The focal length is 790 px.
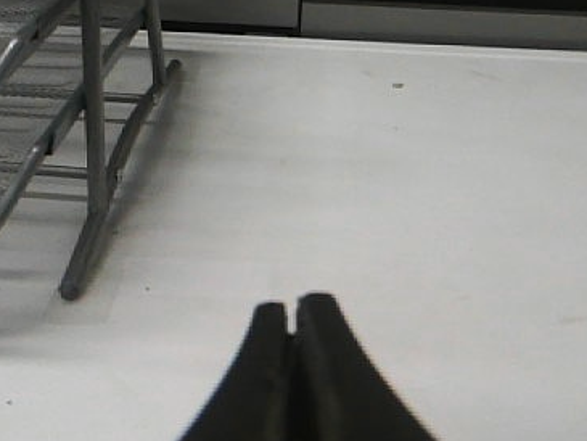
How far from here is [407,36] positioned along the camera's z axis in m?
0.680

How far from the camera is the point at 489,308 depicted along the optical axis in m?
0.401

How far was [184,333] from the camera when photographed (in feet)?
1.237

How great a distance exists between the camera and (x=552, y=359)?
0.373 m

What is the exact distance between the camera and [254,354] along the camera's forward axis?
9.7 centimetres

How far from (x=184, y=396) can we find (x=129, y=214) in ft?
0.461

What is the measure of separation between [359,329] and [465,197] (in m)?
0.140

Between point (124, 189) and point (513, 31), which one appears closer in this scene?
point (124, 189)

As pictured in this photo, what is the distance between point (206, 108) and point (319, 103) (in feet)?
0.273

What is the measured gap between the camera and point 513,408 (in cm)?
34.9

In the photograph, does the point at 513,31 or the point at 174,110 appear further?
the point at 513,31

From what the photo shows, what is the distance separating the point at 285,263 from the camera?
424mm

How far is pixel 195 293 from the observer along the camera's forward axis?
0.401 meters

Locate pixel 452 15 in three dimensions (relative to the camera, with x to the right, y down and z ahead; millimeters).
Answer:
(136, -175, 666)

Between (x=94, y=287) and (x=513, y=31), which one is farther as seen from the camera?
(x=513, y=31)

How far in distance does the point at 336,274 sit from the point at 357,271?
11 millimetres

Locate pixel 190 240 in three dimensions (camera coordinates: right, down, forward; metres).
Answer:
(-0.056, 0.011, 0.437)

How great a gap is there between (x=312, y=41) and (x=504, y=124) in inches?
7.77

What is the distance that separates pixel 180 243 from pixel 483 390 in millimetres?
174

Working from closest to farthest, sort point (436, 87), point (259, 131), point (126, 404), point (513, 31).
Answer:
point (126, 404) < point (259, 131) < point (436, 87) < point (513, 31)

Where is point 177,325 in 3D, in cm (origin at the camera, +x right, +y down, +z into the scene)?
(-5.5, 4.9, 38.2)

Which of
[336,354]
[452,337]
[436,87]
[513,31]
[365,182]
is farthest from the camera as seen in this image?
[513,31]

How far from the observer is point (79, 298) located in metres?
0.395
